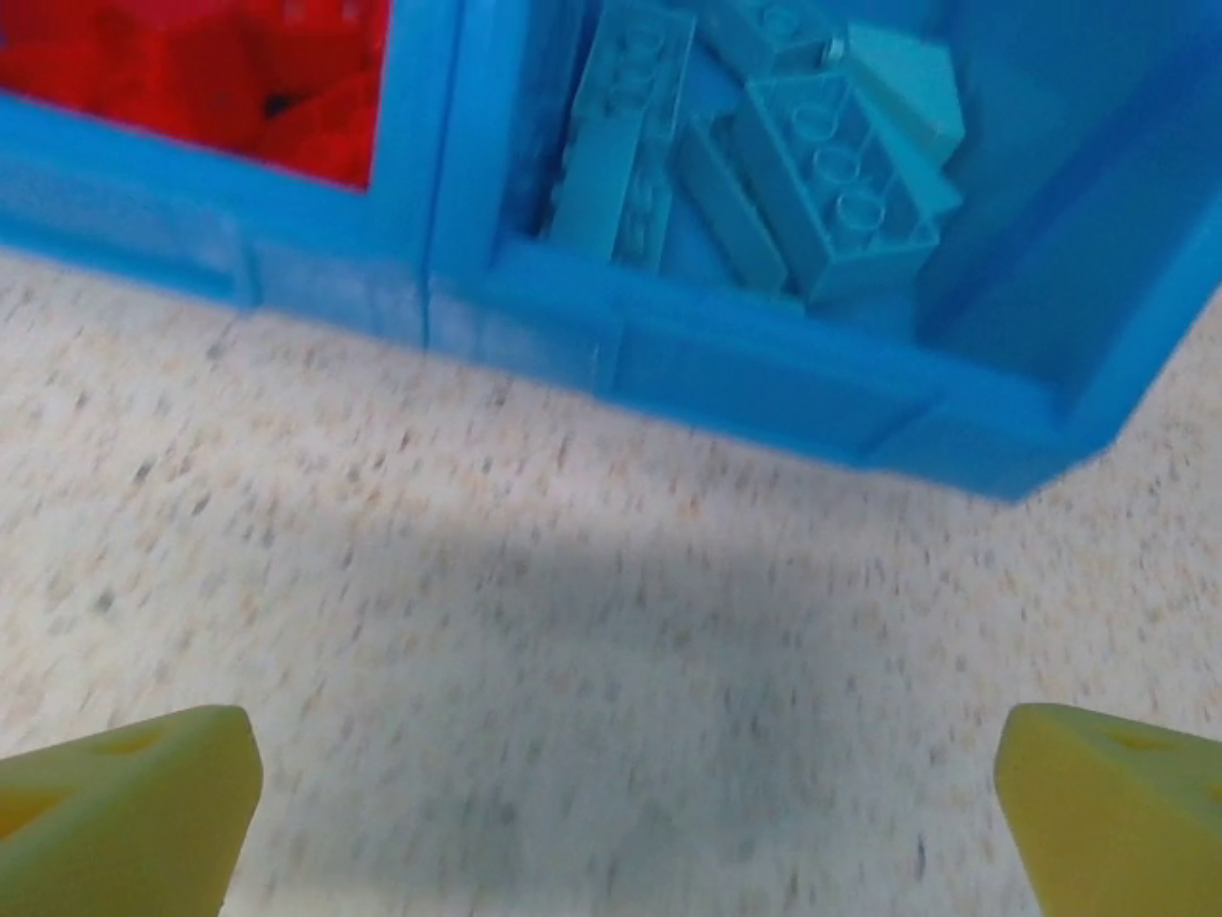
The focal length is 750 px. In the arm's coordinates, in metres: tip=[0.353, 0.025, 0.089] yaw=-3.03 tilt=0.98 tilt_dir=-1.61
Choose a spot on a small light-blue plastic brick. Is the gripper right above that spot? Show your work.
Small light-blue plastic brick: pixel (854, 234)
Spot straight below the gripper: (547, 802)
Offset right in the image ≈ 0.068 m
Offset up in the image ≈ 0.129 m
Image right, in the arm's axes = (cos(yaw), sin(yaw)) = (cos(-3.03), sin(-3.03)) = (-0.994, -0.111)
Image up, in the arm's axes = (-sin(yaw), cos(yaw)) = (0.111, -0.994)
Move = offset right × image right + offset up × image up = 0.068 × (-0.994, -0.111) + 0.129 × (0.111, -0.994) = (-0.053, -0.136) m
Goal = tip + move = (0.353, 0.025) + (-0.053, -0.136) = (0.300, -0.111) m
Length of the move = √((-0.053)² + (-0.136)²) = 0.146 m
Lined up (within 0.02 m)? 0.146 ≥ 0.02, so no
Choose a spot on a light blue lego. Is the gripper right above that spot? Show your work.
Light blue lego: pixel (757, 37)
Spot straight below the gripper: (547, 802)
Offset right in the image ≈ 0.062 m
Offset up in the image ≈ 0.246 m
Image right, in the arm's axes = (cos(yaw), sin(yaw)) = (cos(-3.03), sin(-3.03)) = (-0.994, -0.111)
Image up, in the arm's axes = (-sin(yaw), cos(yaw)) = (0.111, -0.994)
Move = offset right × image right + offset up × image up = 0.062 × (-0.994, -0.111) + 0.246 × (0.111, -0.994) = (-0.034, -0.251) m
Goal = tip + move = (0.353, 0.025) + (-0.034, -0.251) = (0.319, -0.226) m
Length of the move = √((-0.034)² + (-0.251)²) = 0.253 m
Lined up (within 0.02 m)? 0.253 ≥ 0.02, so no
